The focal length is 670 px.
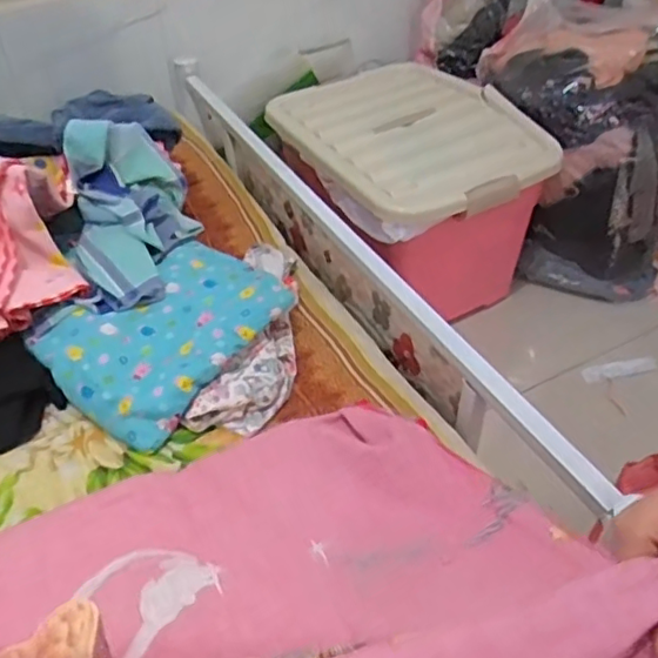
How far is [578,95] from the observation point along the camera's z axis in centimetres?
139.5

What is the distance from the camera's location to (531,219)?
1516mm

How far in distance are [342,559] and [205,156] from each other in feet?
2.997

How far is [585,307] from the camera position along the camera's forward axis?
1.670 metres

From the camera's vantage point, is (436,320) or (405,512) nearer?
(405,512)

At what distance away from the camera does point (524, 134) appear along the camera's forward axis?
1.354 metres

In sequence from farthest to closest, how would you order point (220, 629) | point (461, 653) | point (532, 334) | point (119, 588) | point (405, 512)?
point (532, 334)
point (405, 512)
point (119, 588)
point (220, 629)
point (461, 653)

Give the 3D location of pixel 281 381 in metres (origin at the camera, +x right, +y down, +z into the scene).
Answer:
(-0.057, 0.062, 0.795)

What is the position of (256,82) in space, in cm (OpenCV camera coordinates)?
(-17.0, -57.9, 157.1)

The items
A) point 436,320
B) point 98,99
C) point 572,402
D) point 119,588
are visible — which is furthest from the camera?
point 572,402

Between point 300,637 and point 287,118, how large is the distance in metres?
1.229

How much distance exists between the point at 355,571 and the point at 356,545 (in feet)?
0.261

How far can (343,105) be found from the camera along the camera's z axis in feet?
4.948

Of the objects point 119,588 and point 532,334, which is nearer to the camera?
point 119,588

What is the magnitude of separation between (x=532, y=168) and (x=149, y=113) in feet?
2.365

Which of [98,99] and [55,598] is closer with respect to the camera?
[55,598]

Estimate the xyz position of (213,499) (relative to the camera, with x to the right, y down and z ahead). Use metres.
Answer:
(-0.113, 0.167, 0.651)

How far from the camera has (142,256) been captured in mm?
893

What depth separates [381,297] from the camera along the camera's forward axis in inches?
34.62

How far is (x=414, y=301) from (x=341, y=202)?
1.736ft

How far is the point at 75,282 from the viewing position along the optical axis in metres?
0.856

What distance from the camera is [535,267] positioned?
165.3 cm

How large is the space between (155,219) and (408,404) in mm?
447
